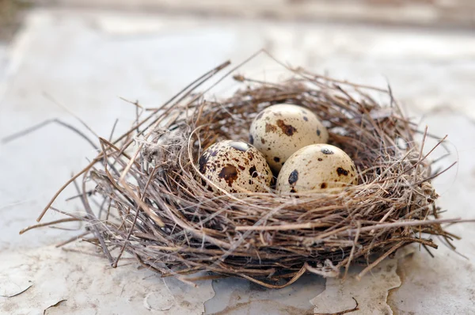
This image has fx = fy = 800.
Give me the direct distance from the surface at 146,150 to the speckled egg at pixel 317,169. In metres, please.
0.069 m

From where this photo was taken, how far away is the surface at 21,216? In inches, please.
14.1 in

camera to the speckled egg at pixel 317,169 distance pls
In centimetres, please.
31.3 cm

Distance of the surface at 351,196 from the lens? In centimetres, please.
30.5 cm

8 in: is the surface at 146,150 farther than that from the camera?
Yes

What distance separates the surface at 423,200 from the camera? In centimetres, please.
30.9 cm

